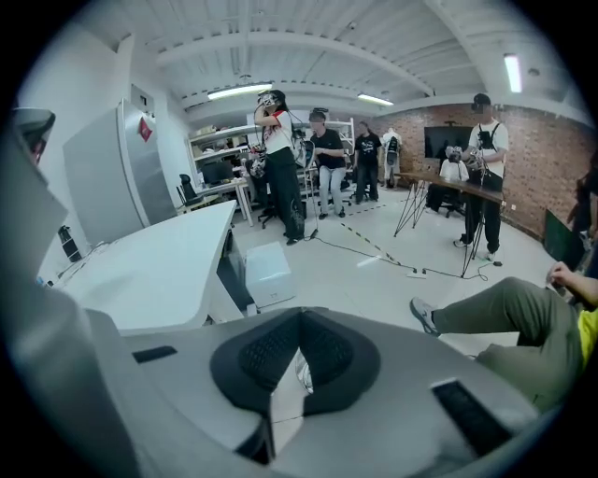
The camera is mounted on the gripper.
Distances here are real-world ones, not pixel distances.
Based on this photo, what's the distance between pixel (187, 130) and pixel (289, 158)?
323cm
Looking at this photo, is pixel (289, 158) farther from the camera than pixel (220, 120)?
no
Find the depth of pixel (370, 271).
114cm
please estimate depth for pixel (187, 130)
226cm
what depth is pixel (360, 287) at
101cm
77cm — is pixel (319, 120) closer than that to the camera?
no
